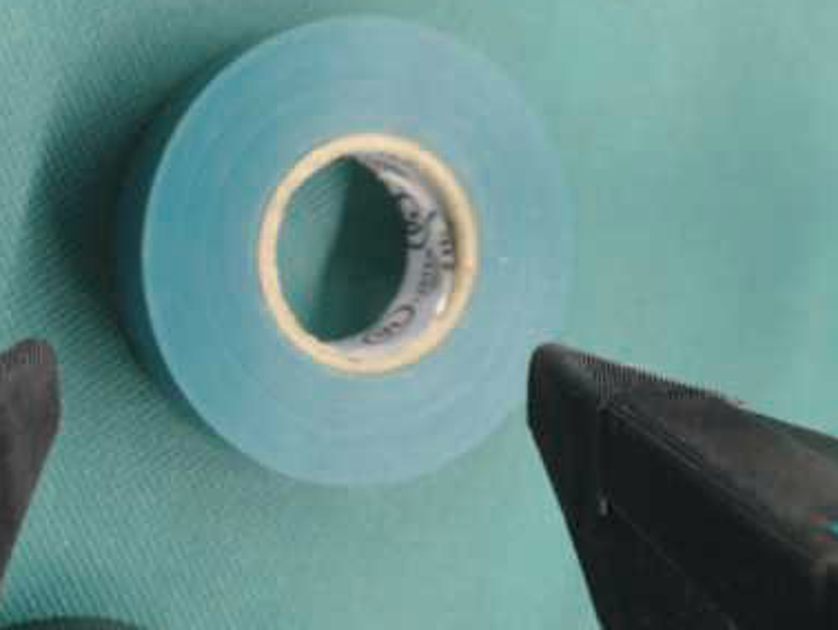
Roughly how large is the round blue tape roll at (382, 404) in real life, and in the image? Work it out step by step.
Actual size ≈ 7.3 cm
Edges: (193, 408), (515, 86)
Apparent size = √((515 − 193)² + (408 − 86)²) = 455 px
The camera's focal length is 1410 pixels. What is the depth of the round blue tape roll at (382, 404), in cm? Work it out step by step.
Depth = focal length × actual size ÷ apparent size = 1410 × 7.3 ÷ 455 = 22.6 cm
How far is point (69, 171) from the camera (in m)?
0.218
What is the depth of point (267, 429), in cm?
21.4
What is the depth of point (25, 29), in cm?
21.5
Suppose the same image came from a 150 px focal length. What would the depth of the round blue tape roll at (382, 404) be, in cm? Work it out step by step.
Depth = focal length × actual size ÷ apparent size = 150 × 7.3 ÷ 455 = 2.4 cm
